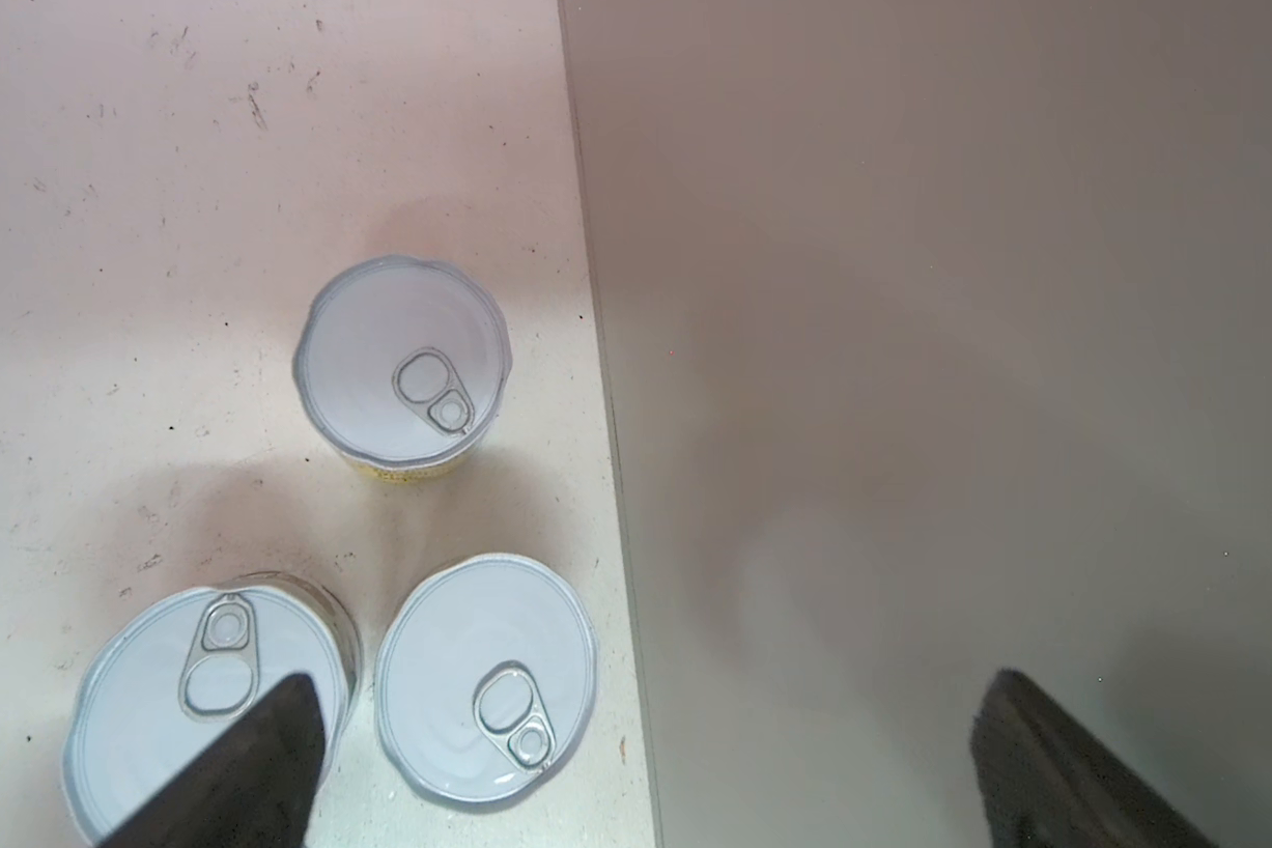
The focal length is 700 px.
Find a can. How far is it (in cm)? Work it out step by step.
Pixel: (401, 358)
Endpoints: (303, 334), (501, 398)
Apparent size = sqrt((501 - 303)^2 + (398 - 334)^2) = 208 px
Real size: about 7.2 cm
Distance from the camera = focal length * real size / apparent size = 700 * 7.2 / 208 = 24.2 cm
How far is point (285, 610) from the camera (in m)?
0.22
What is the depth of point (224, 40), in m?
0.32
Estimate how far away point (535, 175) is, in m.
0.35
